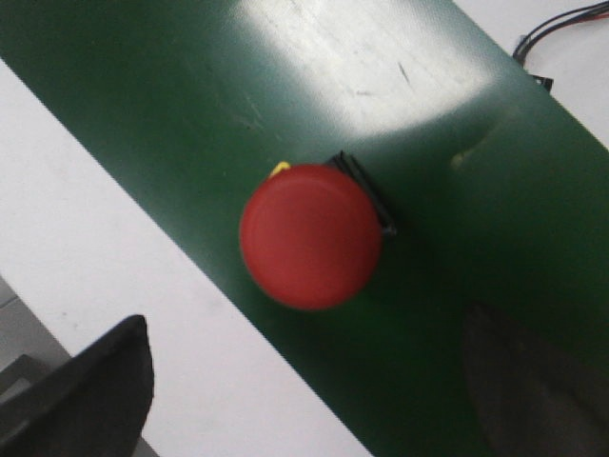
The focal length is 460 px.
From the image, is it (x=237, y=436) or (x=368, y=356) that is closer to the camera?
(x=368, y=356)

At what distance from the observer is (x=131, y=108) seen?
193 mm

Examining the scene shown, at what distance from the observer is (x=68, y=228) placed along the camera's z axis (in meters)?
0.287

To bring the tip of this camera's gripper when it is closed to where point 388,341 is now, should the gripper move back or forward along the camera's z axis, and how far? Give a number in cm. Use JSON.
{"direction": "forward", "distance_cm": 7.0}

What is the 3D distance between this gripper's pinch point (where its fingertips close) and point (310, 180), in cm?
4.2

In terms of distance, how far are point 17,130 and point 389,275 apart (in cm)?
24.3

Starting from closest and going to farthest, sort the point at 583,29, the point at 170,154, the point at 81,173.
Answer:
the point at 170,154, the point at 583,29, the point at 81,173

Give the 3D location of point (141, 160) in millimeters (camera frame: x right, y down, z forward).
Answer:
(-70, -24, 196)

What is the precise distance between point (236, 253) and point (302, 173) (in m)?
0.082

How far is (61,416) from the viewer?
7.6 cm

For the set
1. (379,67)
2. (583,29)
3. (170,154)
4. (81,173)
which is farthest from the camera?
(81,173)

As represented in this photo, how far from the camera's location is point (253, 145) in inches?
7.32

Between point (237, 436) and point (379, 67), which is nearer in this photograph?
point (379, 67)

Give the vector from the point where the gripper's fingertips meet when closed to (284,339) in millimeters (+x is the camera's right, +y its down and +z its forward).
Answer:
(-10, 19, 79)

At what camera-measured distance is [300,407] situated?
0.901 ft

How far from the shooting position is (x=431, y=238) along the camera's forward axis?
0.178 meters

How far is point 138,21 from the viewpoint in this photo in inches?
7.36

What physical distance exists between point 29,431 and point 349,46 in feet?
0.500

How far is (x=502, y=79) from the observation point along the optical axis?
0.165m

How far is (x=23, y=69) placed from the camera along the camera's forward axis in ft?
0.654

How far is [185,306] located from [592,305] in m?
0.210

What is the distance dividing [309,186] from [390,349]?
0.097 m

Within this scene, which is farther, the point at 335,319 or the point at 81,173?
the point at 81,173

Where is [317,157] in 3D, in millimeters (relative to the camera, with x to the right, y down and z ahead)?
(4, -24, 182)

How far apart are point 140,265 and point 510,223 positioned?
0.209 meters

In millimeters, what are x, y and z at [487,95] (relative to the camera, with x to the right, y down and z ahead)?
(64, -44, 167)

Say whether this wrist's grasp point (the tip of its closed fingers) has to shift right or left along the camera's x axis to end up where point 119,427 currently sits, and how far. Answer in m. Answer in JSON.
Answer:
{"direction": "left", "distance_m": 0.039}
